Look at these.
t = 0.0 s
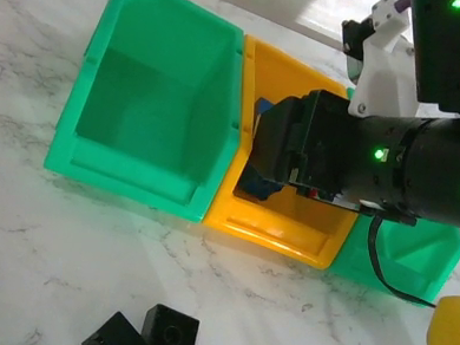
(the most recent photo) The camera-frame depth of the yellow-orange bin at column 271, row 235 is 0.37 m.
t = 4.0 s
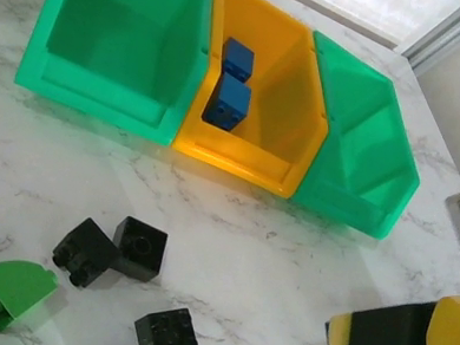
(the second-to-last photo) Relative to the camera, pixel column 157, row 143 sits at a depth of 0.40 m.
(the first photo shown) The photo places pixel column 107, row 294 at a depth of 0.31 m.
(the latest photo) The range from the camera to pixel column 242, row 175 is 0.39 m.
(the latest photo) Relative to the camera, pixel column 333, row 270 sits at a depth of 0.44 m.
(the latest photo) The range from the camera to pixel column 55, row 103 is 0.34 m.
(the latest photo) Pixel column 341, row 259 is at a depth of 0.46 m.
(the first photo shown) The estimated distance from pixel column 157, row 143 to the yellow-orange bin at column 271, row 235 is 0.12 m.
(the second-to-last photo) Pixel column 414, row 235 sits 0.47 m from the camera.
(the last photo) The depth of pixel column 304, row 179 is 0.40 m.
